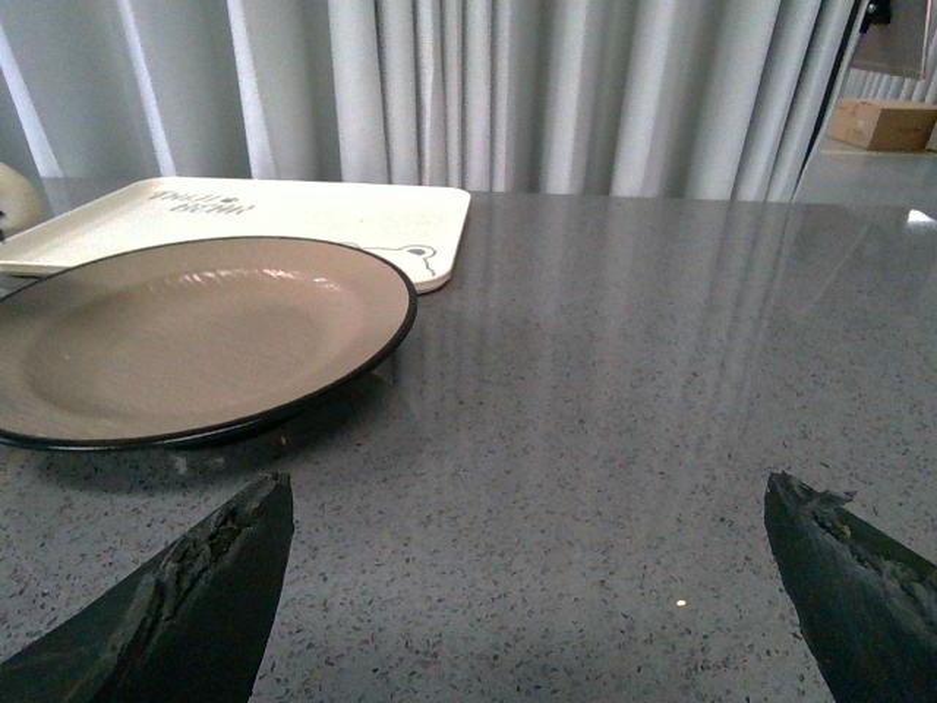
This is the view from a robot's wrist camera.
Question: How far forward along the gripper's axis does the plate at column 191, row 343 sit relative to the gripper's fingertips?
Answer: around 0.216 m

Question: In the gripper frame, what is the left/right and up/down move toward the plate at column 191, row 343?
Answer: 0.168 m left and 0.089 m down

